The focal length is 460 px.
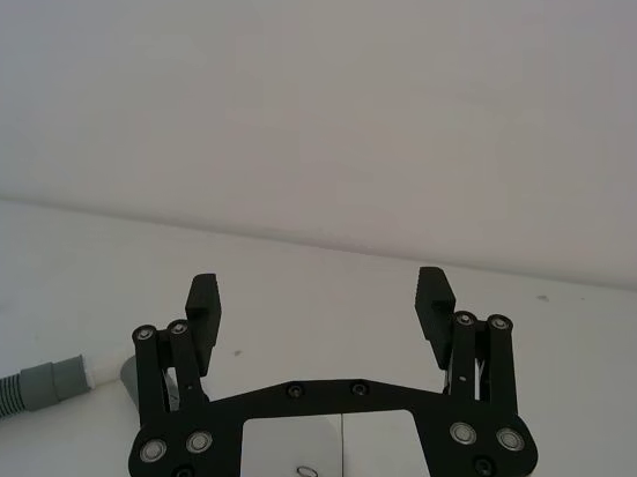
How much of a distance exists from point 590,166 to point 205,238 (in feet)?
1.110

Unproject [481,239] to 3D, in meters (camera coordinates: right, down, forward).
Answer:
(0.147, 0.001, 0.416)

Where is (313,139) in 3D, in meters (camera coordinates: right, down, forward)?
(-0.004, -0.087, 0.399)

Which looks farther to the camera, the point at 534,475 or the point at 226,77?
the point at 226,77

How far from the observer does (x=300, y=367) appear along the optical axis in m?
0.313

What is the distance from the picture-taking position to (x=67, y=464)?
24.5cm

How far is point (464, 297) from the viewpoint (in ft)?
1.280

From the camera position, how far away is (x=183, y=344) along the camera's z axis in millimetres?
141

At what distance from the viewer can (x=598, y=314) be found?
0.382 m

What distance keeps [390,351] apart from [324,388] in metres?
0.224

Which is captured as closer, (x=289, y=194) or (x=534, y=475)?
(x=534, y=475)

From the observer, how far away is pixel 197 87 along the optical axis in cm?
40.0

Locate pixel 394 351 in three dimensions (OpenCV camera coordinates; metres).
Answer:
(0.055, 0.082, 0.332)

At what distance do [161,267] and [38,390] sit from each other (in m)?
0.148

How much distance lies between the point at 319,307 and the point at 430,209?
134mm

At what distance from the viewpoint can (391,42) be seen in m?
0.346

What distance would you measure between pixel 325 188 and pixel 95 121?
0.240 m

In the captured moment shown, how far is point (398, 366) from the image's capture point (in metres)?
0.321

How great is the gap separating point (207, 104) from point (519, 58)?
0.258 m

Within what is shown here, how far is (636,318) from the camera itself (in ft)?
1.249
